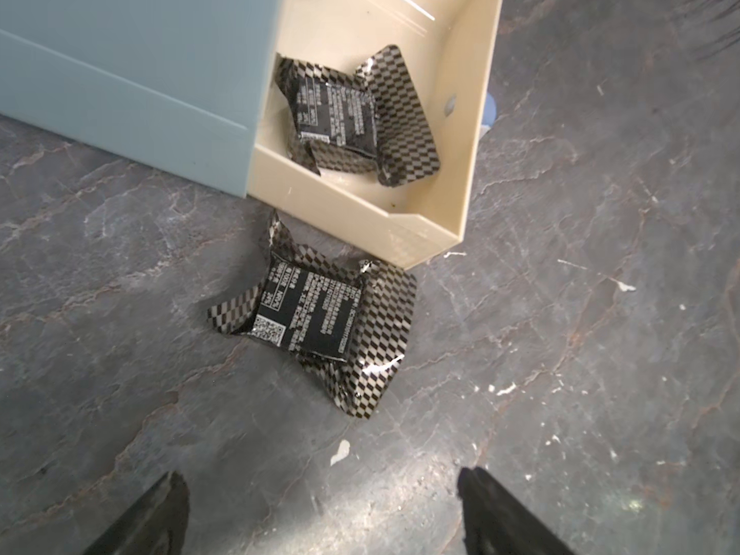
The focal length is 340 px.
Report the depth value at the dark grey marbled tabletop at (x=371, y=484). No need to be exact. Its depth is about 15 centimetres.
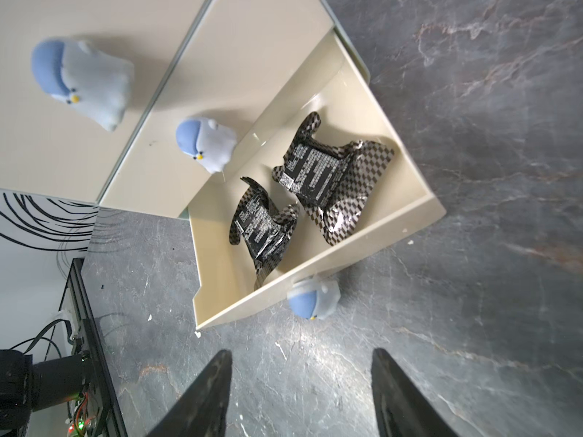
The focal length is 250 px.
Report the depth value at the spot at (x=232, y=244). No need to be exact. Its depth is about 22 centimetres.
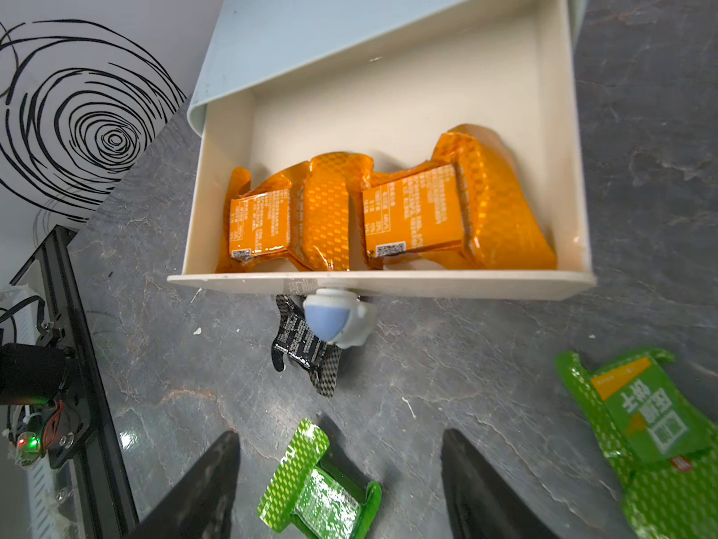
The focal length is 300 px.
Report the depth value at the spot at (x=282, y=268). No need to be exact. Its depth is about 16 centimetres.
